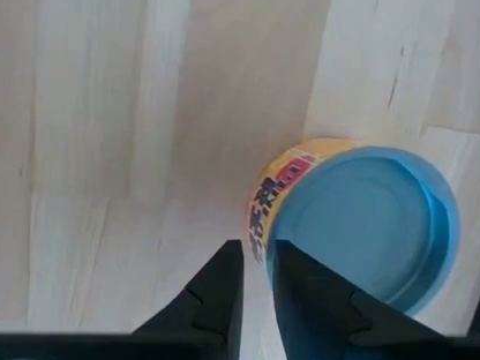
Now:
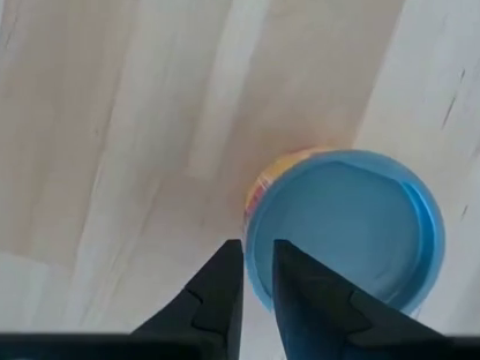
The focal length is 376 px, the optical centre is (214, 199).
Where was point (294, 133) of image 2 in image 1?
[239, 138]
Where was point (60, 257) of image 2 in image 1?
[9, 311]
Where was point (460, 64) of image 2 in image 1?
[399, 40]
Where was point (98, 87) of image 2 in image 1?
[11, 120]
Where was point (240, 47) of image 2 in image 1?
[165, 53]
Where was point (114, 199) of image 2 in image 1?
[56, 239]
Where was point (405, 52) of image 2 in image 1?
[342, 35]
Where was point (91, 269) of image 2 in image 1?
[47, 316]
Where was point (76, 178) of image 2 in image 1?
[8, 225]
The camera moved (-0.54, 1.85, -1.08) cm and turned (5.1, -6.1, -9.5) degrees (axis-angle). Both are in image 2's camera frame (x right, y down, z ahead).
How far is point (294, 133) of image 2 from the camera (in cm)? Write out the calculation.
Same point in image 1: (239, 138)
Lens distortion: small
With the camera's turn undone = (239, 138) rotated by (-5.1, 6.1, 9.5) degrees = (286, 180)
Disparity in y = 180 - 133 = 47 px
Pixels from centre = 180 - 199 = -19 px
Depth = (focal length · move down - pixels from centre · move ahead) / disparity = (376 · 1.85 - (-19) · (-1.08)) / 47 = (695.6 - 20.52) / 47 = 675.08 / 47 = 14.4 cm
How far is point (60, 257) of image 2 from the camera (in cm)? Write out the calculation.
Same point in image 1: (9, 311)
Lens distortion: small
With the camera's turn undone = (9, 311) rotated by (-5.1, 6.1, 9.5) degrees = (36, 310)
Disparity in y = 310 - 257 = 53 px
Pixels from centre = 310 - 199 = 111 px
Depth = (focal length · move down - pixels from centre · move ahead) / disparity = (376 · 1.85 - 111 · (-1.08)) / 53 = (695.6 - (-119.88)) / 53 = 815.48 / 53 = 15.4 cm
